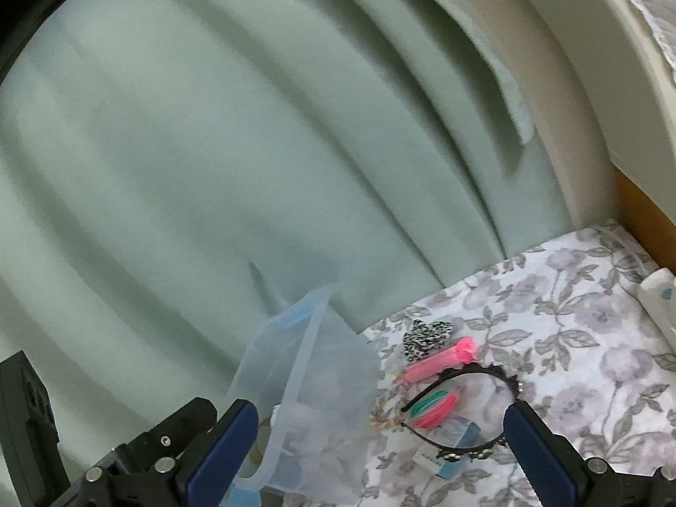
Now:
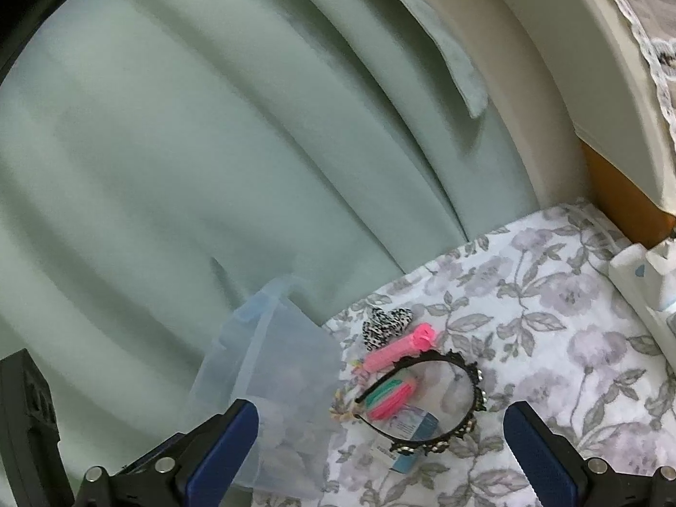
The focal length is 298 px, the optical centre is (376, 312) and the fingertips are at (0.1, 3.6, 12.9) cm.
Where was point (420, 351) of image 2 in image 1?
[463, 363]
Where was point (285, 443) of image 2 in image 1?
[326, 449]
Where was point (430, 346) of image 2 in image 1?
[472, 359]
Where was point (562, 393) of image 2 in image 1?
[595, 405]
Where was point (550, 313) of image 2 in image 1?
[584, 331]
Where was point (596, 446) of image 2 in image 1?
[624, 454]
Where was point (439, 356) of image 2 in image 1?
[480, 369]
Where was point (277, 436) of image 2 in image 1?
[317, 442]
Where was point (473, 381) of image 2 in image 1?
[514, 393]
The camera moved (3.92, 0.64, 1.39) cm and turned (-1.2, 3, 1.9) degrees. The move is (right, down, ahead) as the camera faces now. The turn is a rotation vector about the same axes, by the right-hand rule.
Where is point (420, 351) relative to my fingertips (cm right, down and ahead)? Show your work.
In image 1: (463, 363)
Lens distortion: too large to triangulate
Depth by eye ≈ 36.6 cm
Right of the camera = (x - centre x) · depth / focal length = (420 - 376) · 36.6 / 298 = 5.4 cm
Down from the camera = (y - centre y) · depth / focal length = (351 - 312) · 36.6 / 298 = 4.8 cm
Offset = (right, down, depth) - fingertips = (5.4, 4.8, 36.6) - (0.1, 3.6, 12.9) = (5.3, 1.2, 23.7) cm
Between the fingers? no
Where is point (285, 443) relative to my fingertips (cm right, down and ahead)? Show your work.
In image 1: (326, 449)
Lens distortion: too large to triangulate
Depth by eye ≈ 32.4 cm
Right of the camera ≈ -11.0 cm
Down from the camera ≈ 15.8 cm
Offset = (right, down, depth) - fingertips = (-11.0, 15.8, 32.4) - (0.1, 3.6, 12.9) = (-11.1, 12.2, 19.5) cm
Between the fingers? no
